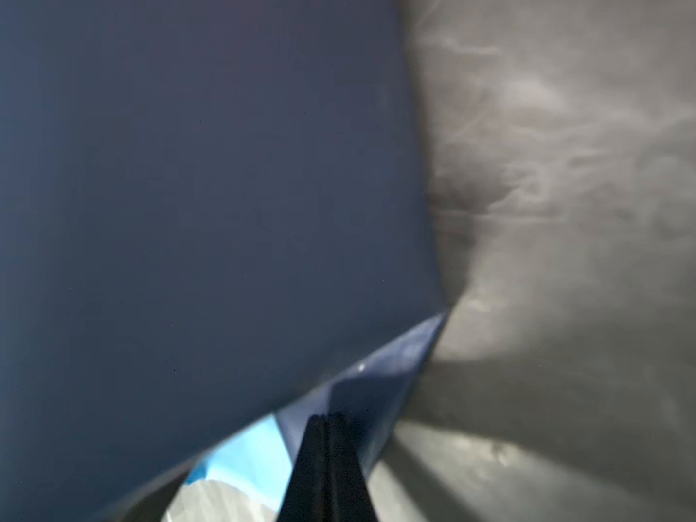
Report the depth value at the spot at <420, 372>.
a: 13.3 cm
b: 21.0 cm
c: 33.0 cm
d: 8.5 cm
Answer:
d
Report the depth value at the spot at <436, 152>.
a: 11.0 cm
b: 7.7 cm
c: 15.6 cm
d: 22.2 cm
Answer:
b
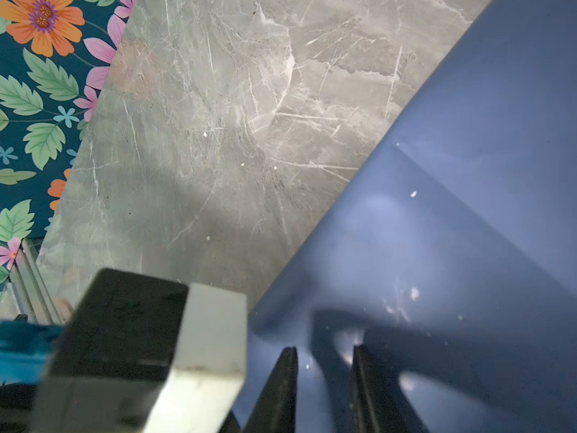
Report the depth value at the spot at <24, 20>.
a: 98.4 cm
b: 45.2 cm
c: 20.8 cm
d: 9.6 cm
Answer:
b
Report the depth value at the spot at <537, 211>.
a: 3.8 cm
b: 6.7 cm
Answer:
b
